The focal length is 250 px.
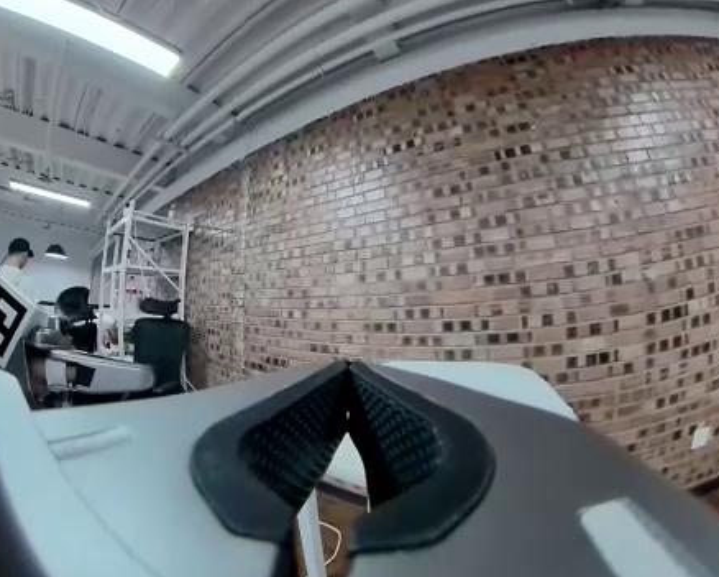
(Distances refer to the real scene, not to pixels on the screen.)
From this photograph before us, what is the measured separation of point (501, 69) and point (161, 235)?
334.6 centimetres

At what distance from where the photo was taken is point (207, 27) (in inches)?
37.15

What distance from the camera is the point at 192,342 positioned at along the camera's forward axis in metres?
2.02

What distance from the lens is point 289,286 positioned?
1.47m

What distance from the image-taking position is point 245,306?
1.66 m

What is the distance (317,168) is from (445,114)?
2.650ft

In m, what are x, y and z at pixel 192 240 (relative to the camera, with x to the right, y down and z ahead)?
(-1.618, -0.412, 2.096)

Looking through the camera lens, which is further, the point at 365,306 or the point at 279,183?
the point at 279,183

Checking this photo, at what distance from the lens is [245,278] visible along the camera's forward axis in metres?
1.67

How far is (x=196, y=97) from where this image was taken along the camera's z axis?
5.043 ft

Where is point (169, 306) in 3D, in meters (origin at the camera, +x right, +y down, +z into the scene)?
(-1.421, 0.186, 1.616)

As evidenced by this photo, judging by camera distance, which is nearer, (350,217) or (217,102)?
(350,217)

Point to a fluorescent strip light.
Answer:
[77,27]

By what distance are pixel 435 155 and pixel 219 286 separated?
179.9 cm

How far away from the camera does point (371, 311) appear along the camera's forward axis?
4.006ft

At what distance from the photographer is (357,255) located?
49.64 inches

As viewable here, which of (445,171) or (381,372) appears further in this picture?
(445,171)

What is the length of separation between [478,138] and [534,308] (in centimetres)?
79.0
